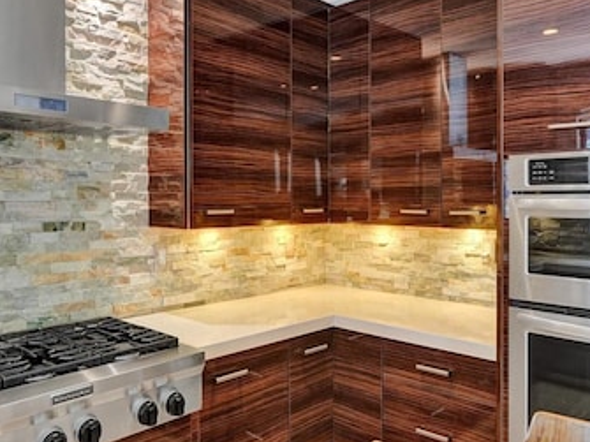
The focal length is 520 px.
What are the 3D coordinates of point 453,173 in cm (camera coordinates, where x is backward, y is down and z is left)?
(-238, -22, -75)

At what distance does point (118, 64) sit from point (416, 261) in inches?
71.8

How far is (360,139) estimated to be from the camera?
2.77 metres

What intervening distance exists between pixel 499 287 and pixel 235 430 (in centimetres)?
117

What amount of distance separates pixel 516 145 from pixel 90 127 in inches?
63.2

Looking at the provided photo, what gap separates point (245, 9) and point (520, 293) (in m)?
1.75

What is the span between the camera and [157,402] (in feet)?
5.92

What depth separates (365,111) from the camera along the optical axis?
8.98ft

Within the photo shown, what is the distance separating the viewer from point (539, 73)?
1766 mm

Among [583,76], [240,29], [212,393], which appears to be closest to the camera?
[583,76]

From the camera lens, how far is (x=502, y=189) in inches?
73.0

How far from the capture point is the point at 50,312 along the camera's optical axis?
7.16 ft

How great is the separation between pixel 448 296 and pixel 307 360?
34.8 inches

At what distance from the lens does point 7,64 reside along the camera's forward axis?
180 cm

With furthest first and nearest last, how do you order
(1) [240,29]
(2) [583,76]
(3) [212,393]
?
(1) [240,29]
(3) [212,393]
(2) [583,76]

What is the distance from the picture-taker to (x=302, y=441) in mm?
2400

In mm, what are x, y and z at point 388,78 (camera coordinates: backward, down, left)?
(-2628, -737, -488)

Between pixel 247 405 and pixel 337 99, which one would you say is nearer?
pixel 247 405

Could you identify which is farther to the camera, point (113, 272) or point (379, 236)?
point (379, 236)

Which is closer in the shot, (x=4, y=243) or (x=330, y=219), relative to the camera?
(x=4, y=243)

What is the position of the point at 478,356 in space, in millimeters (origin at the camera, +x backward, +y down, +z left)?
(-1989, 524, -717)

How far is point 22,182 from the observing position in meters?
2.09

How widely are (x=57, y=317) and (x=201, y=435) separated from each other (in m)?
0.76
